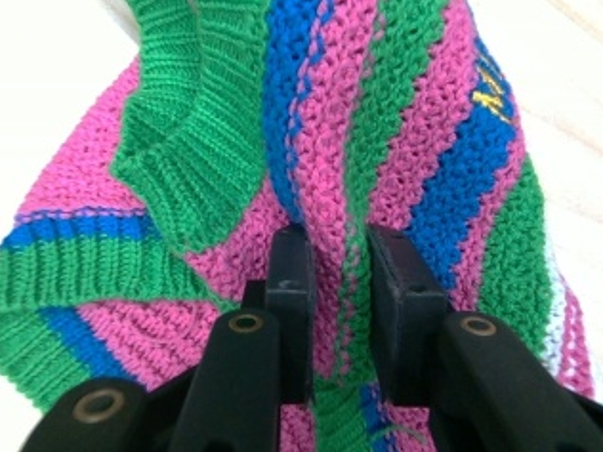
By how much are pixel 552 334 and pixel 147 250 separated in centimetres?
9.2

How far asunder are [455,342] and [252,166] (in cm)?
5.5

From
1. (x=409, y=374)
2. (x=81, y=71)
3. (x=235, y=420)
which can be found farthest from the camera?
(x=81, y=71)

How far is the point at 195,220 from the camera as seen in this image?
93 mm

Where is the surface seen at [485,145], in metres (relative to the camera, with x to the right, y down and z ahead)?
(0.039, -0.017, 0.088)

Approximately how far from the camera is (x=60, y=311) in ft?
0.299

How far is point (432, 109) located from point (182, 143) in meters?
0.055

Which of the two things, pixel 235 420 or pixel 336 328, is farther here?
pixel 336 328

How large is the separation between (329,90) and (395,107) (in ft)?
0.050

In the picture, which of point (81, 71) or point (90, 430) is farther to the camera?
point (81, 71)

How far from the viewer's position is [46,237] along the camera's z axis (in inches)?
3.53

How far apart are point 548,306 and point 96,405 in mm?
90

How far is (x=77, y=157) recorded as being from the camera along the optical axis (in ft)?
0.307

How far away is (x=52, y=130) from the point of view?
4.51 inches

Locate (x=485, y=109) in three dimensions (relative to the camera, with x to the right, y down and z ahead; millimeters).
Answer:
(38, -24, 86)

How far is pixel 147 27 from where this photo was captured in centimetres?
9.5

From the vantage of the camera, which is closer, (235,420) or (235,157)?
(235,420)

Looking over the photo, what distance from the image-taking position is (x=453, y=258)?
94 mm

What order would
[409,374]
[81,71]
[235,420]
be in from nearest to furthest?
[235,420] < [409,374] < [81,71]

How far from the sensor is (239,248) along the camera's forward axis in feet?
0.309

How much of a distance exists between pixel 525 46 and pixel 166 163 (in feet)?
0.357

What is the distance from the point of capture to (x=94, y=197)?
0.092 metres

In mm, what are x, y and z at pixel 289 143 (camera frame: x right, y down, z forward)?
(-3, -17, 84)
